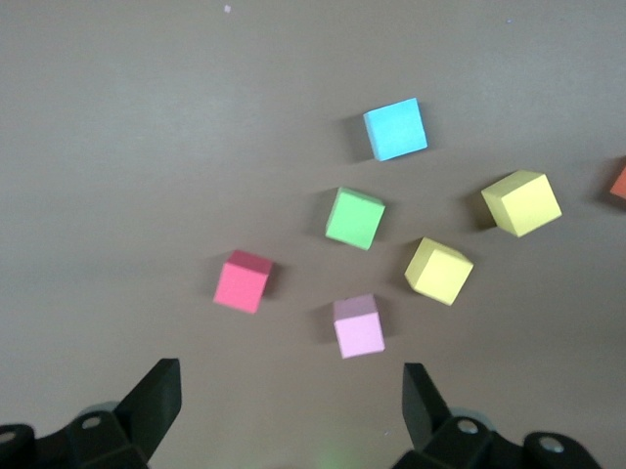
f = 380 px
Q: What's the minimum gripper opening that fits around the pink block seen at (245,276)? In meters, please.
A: Just about 0.059 m.
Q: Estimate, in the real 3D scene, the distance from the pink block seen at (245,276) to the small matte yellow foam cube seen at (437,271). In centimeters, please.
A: Somewhere around 25.7 cm.
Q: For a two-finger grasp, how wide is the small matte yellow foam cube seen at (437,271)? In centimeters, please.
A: Looks like 7.5 cm.
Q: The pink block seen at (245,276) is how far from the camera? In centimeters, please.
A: Roughly 51.0 cm from the viewpoint.
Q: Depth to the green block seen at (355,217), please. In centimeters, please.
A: 48.6 cm.
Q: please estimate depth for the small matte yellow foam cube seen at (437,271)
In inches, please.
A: 19.8 in.
